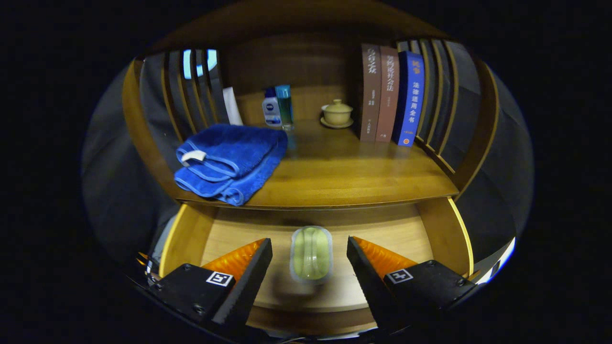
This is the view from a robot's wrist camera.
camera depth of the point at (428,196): 18.7cm
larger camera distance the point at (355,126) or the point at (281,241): The point at (355,126)
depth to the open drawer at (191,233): 23.3cm
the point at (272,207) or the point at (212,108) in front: The point at (272,207)
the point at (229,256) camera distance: 9.5cm
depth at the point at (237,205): 20.2cm
